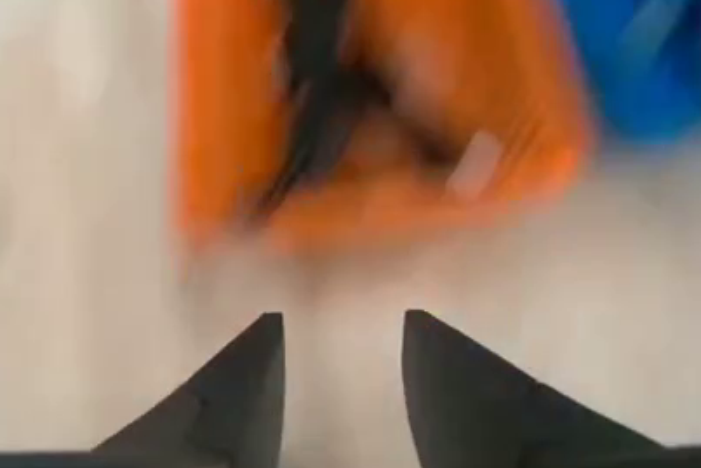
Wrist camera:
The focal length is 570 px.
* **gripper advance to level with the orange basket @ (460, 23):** 13.6 cm
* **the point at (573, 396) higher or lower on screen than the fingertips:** lower
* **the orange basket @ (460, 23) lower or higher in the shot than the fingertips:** higher
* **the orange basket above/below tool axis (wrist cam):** 5.8 cm up
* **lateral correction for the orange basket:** right
